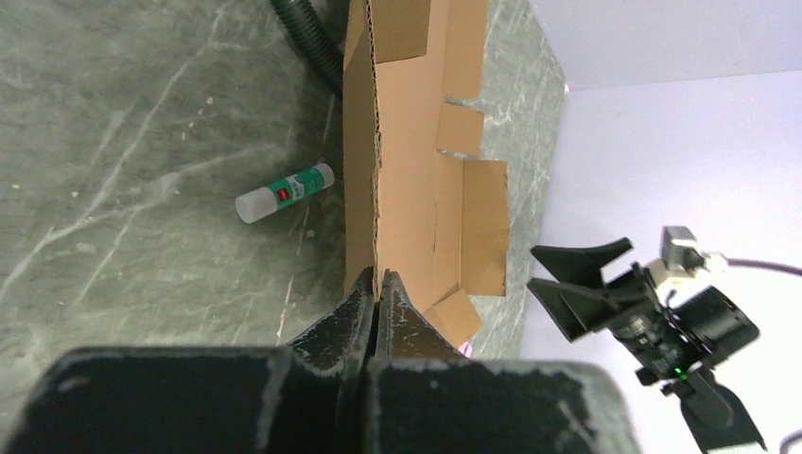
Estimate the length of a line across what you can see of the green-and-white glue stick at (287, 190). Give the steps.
Actual size ≈ 8.1 cm
Opposite edges: (237, 213), (331, 170)
Size in the image = √((331 - 237)² + (213 - 170)²) = 103 px
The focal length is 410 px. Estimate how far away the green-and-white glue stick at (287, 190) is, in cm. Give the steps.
Depth = focal length × actual size / size in the image = 410 × 8.1 / 103 = 32.2 cm
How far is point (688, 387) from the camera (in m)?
0.440
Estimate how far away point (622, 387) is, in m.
0.740
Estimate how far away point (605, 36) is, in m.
0.710
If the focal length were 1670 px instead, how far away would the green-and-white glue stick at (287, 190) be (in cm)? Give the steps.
Depth = focal length × actual size / size in the image = 1670 × 8.1 / 103 = 131.3 cm
